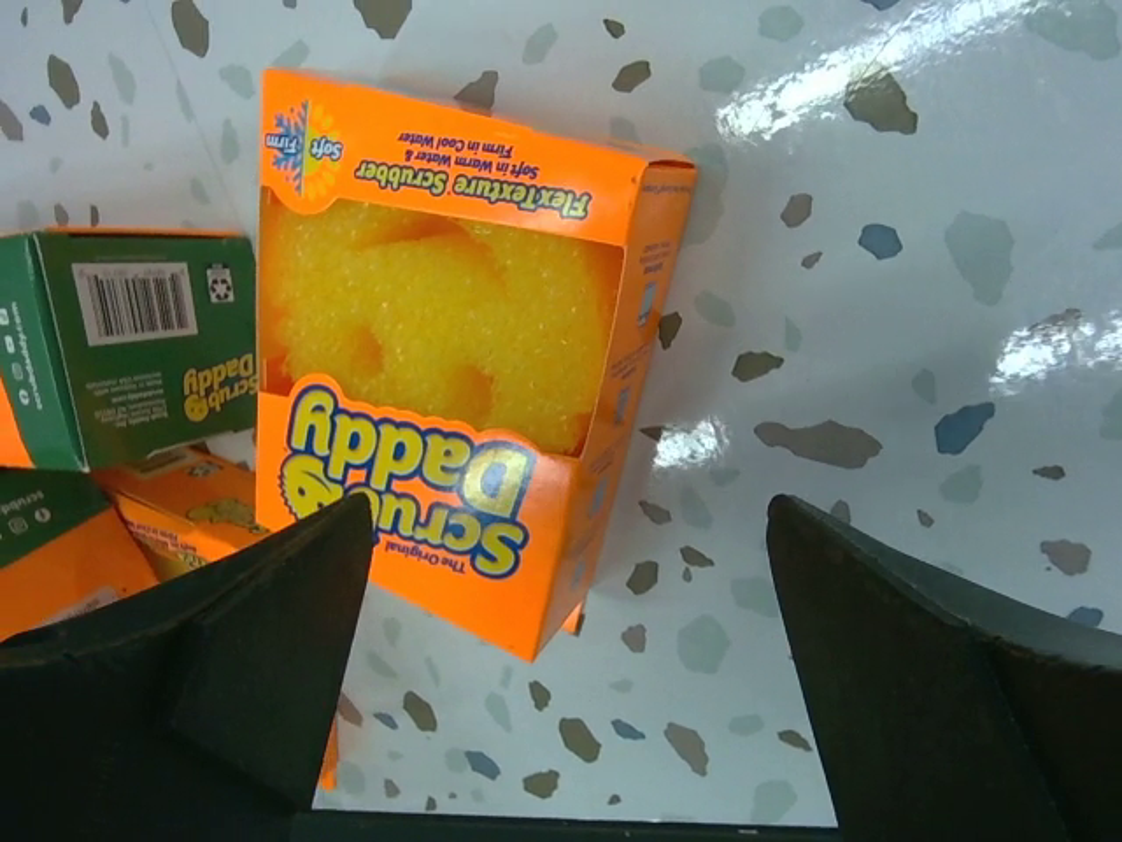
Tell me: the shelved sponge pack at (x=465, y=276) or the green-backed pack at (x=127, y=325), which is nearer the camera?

It looks like the shelved sponge pack is nearer.

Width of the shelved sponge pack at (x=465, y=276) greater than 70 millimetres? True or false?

true

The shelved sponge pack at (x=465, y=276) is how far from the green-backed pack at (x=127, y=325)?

Straight line: 11.2 centimetres.

